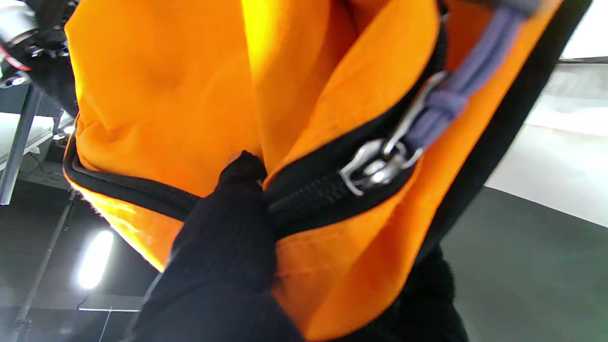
Q1. please estimate depth for the point at [507, 217]
[feet]
A1. About 1.6 ft

Q2. Tell me whether the point at [494, 319] is closer to the camera than the point at [109, 271]. Answer yes or no.
A2. Yes

Q3. How far away does the point at [17, 67] sit from the point where this was shot (feet)?
A3. About 0.8 ft

Q4. Checking: how far is the point at [85, 237] from my camera right now (feet)?
A4. About 10.4 ft

Q5. Report the depth value at the point at [38, 294]. [feet]
A5. About 7.9 ft

